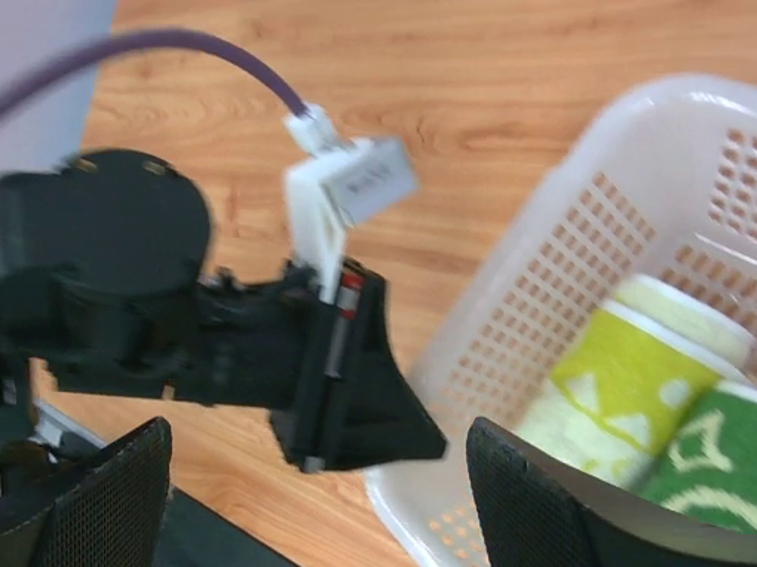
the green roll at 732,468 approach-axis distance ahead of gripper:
0.05m
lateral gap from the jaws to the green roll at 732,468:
0.18m to the right
